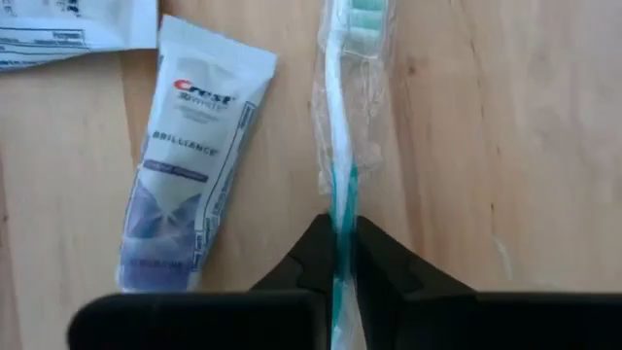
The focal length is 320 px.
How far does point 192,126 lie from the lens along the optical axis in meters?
0.094

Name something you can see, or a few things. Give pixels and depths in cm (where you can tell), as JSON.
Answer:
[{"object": "small Crest tube", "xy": [187, 160], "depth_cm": 9.3}, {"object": "clear-wrapped toothbrush", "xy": [339, 146]}]

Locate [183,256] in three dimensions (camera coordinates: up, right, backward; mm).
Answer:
(-23, -39, -94)

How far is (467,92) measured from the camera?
4.55 inches

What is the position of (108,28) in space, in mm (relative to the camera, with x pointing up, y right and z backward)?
(47, -64, -97)

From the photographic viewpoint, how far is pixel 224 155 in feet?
0.331

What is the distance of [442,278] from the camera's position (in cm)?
6.3

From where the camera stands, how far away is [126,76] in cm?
10.9

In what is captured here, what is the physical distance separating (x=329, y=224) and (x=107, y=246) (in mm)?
77

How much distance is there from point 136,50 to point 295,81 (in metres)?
0.057

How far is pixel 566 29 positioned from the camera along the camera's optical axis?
118 mm

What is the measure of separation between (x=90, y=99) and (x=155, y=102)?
36 millimetres

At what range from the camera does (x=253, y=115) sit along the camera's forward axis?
106 mm

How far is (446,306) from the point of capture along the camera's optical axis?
41mm

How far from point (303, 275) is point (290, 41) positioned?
8.4 centimetres
